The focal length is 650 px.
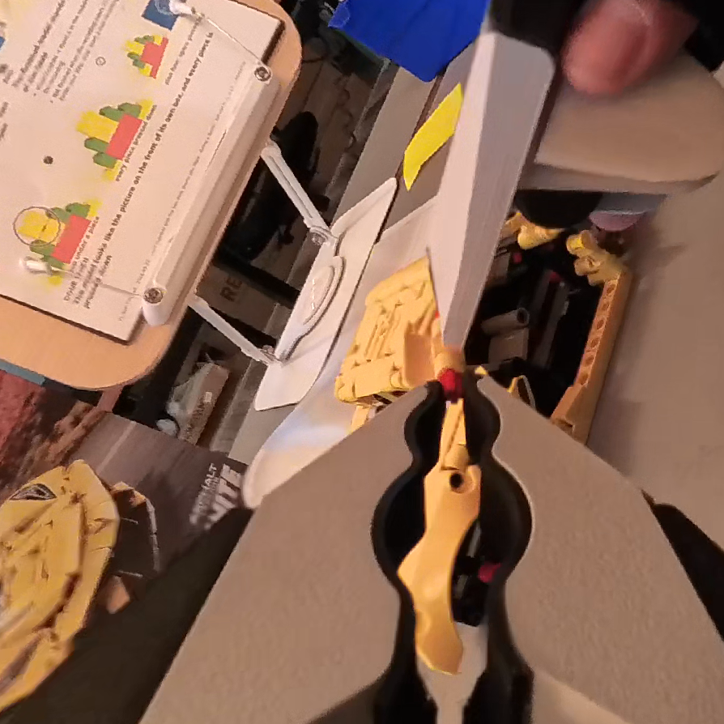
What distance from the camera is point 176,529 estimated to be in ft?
1.67

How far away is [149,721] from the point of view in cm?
6.6

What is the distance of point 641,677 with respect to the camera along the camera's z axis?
63 mm

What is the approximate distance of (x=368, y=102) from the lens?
4429 mm

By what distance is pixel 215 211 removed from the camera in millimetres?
518

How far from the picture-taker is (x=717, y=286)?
0.694 ft

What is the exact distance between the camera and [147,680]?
7.1cm
